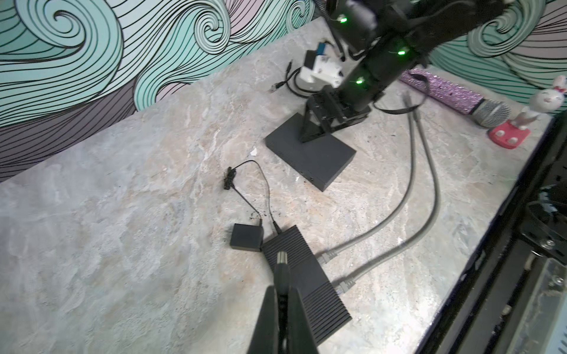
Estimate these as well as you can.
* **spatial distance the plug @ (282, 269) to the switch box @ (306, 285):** 21 cm
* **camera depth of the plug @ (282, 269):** 10 cm
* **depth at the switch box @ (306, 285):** 28 cm
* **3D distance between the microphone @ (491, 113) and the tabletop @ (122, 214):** 76 cm
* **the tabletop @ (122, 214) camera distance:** 37 cm
